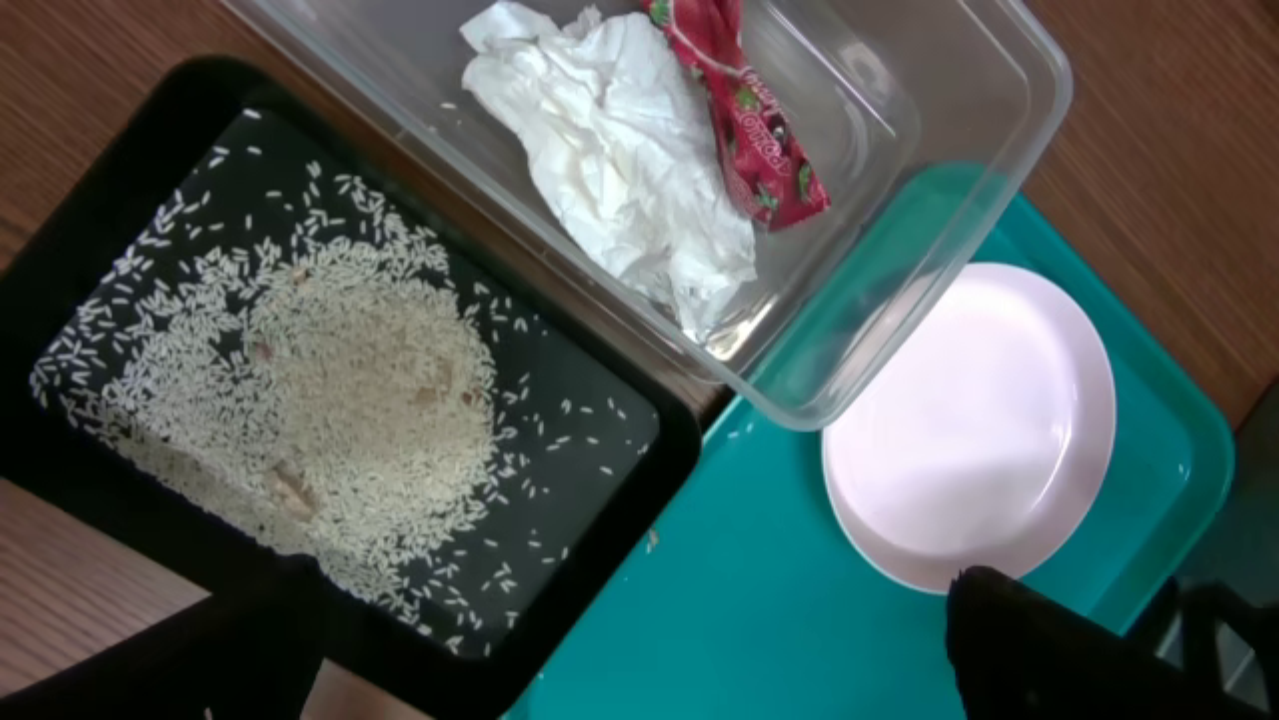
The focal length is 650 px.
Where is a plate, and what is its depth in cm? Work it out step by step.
Location: (966, 451)
Edge pixels: (875, 567), (1088, 320)
Span in pixels = √((1088 - 875)² + (567 - 320)²) = 326 px
Physical span ≈ 18.7 cm
Distance = focal length × physical span / span in pixels = 650 × 18.7 / 326 = 37.3 cm
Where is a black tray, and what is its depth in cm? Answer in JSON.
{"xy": [592, 519], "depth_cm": 34.2}
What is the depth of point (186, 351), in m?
0.29
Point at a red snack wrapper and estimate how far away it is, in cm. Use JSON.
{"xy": [780, 197], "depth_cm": 28.8}
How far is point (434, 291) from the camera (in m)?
0.31
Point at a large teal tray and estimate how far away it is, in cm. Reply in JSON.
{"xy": [744, 623], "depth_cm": 36.6}
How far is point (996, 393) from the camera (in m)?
0.38
